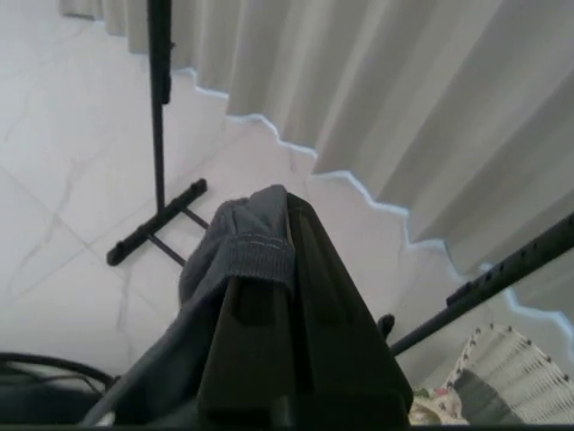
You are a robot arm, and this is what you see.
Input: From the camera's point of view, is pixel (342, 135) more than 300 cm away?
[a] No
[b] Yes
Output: a
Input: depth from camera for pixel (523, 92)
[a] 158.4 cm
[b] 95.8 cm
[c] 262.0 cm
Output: b
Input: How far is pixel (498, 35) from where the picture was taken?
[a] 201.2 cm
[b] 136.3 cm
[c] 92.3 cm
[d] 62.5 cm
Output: c
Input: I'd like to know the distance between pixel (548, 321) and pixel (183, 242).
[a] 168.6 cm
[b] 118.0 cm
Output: b
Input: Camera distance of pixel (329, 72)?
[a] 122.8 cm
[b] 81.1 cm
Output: a
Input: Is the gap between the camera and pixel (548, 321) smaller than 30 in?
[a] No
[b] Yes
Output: a
